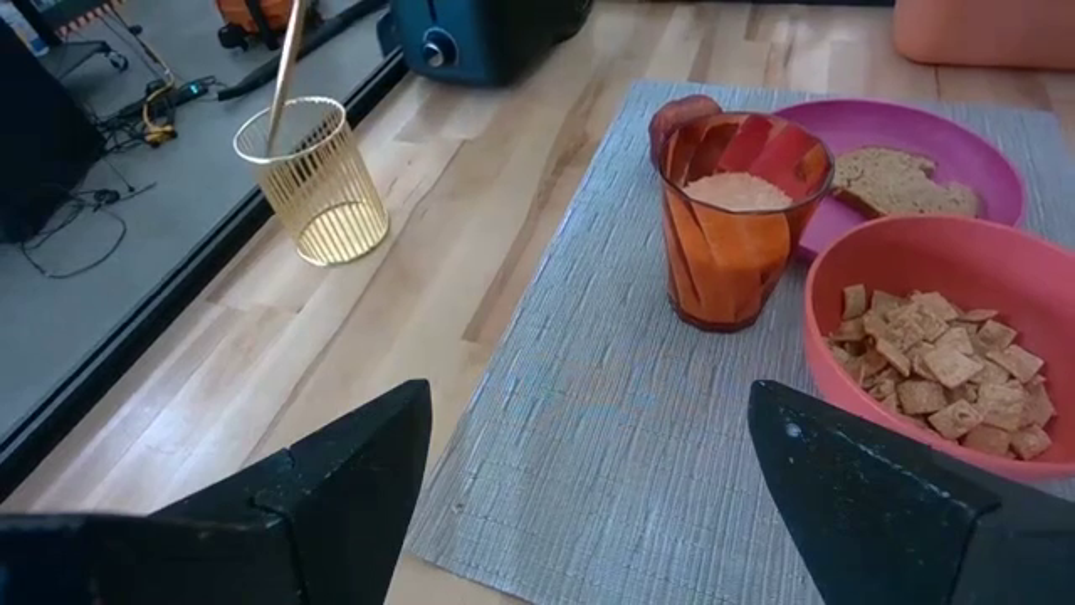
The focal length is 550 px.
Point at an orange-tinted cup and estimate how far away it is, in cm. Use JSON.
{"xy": [729, 246], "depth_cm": 28.2}
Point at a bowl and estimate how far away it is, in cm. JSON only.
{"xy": [995, 268], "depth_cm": 29.6}
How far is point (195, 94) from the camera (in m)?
2.580
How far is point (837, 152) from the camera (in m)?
0.446
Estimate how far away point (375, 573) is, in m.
0.081
